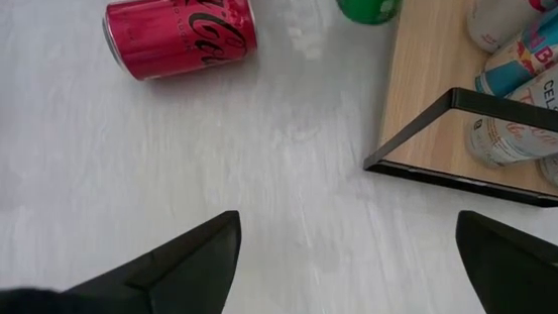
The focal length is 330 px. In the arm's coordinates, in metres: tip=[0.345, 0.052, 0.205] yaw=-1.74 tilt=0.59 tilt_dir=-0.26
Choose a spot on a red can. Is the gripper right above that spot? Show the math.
Red can: pixel (177, 33)
Spot straight below the gripper: (317, 244)
Error right in the picture ≈ -0.124 m
Error up in the picture ≈ 0.170 m
Picture right, in the arm's axes = (cos(yaw), sin(yaw)) = (cos(-1.74), sin(-1.74)) = (-0.168, -0.986)
Picture up, in the arm's axes = (-sin(yaw), cos(yaw)) = (0.986, -0.168)
Move = error right × picture right + error up × picture up = -0.124 × (-0.168, -0.986) + 0.170 × (0.986, -0.168) = (0.188, 0.094) m
Goal = tip + move = (0.345, 0.052) + (0.188, 0.094) = (0.533, 0.146) m
Length of the move = √(0.188² + 0.094²) = 0.210 m
Lined up (within 0.02 m)? 0.210 ≥ 0.02, so no
